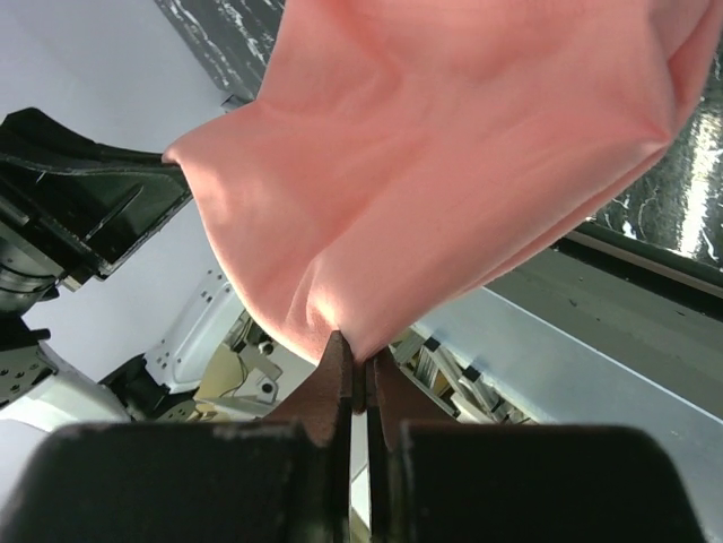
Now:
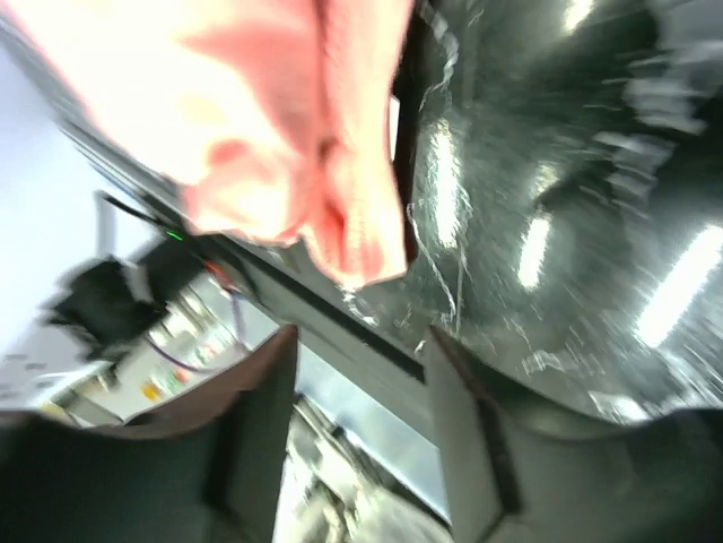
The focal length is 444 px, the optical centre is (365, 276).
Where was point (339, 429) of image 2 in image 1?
[476, 372]
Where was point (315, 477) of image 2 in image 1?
hidden
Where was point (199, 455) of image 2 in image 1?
on the gripper
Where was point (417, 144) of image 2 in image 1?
out of view
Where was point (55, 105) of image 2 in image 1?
[219, 80]
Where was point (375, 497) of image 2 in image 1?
hidden
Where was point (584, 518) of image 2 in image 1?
on the gripper
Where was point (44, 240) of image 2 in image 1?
hidden
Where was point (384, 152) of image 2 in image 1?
out of view
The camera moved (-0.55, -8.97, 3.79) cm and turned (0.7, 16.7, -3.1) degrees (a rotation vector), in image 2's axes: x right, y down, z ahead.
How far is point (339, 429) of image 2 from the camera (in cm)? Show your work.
Same point in image 1: (476, 372)
Lens distortion: small
Corrected for the turn = (476, 372) rotated by (-0.7, -16.7, 3.1) degrees = (339, 377)
Parallax in y = 377 - 429 = -52 px
Pixels from centre = 377 - 276 = 101 px
Depth = (focal length × move down - pixels from centre × move ahead) / parallax = (444 × (-8.97) - 101 × 3.79) / (-52) = (-3982.68 - 382.79) / (-52) = -4365.47 / (-52) = 84.0 cm
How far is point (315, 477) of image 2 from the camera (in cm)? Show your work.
Same point in image 1: hidden, so can't triangulate
Estimated depth ≈ 111.3 cm
